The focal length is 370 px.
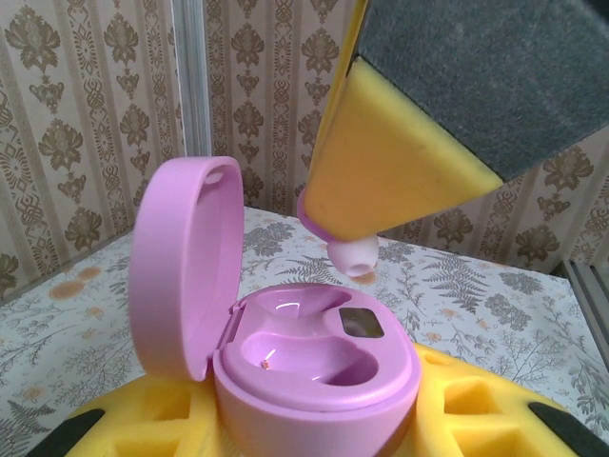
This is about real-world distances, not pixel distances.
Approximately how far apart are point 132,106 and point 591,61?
69.3 centimetres

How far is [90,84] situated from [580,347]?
0.762 meters

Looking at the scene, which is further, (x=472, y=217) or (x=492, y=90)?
(x=472, y=217)

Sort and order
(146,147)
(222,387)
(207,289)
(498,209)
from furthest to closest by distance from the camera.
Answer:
(146,147)
(498,209)
(207,289)
(222,387)

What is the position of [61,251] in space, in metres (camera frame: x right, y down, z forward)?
(-0.377, 0.035, 0.562)

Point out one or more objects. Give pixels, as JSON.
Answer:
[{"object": "pink charging case", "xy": [314, 372]}]

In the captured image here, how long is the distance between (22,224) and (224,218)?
0.546 meters

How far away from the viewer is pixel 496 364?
0.423 metres

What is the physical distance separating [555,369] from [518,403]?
455 millimetres

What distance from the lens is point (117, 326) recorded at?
441 mm

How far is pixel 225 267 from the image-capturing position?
96 millimetres

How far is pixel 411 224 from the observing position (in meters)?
0.709

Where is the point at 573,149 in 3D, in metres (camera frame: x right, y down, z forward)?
(0.405, -0.122, 0.560)

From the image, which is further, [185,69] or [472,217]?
[185,69]

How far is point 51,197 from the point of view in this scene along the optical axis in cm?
53.1

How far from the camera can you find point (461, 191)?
6.8cm

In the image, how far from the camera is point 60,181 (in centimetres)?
53.7

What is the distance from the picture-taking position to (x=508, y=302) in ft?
1.720
